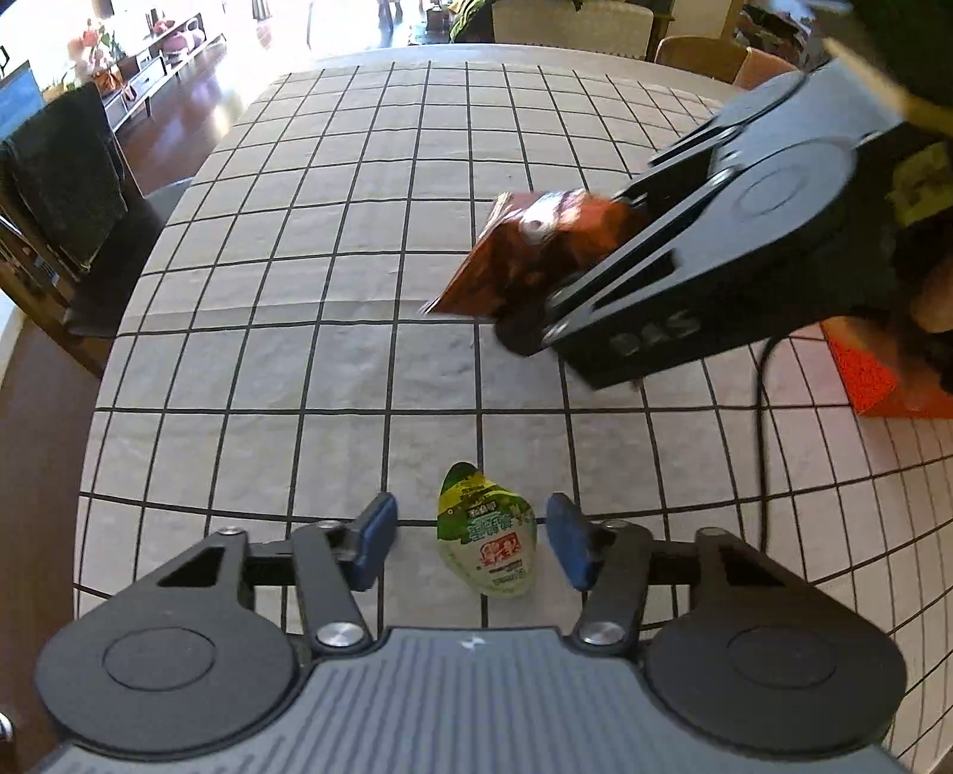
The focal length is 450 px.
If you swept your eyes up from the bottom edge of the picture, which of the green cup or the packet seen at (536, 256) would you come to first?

the green cup

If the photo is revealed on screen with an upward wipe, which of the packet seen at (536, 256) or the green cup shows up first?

the green cup

